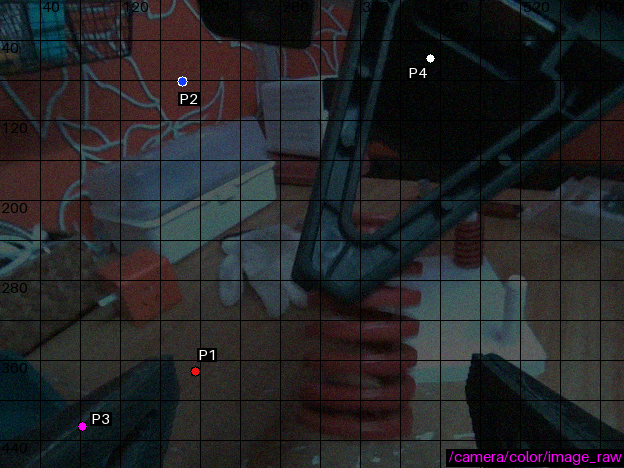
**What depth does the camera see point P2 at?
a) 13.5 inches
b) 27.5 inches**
b

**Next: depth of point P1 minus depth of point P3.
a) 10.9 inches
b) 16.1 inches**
a

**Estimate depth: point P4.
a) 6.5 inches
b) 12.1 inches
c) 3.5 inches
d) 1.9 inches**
c

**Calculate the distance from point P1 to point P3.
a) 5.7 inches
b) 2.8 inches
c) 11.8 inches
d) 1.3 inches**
c

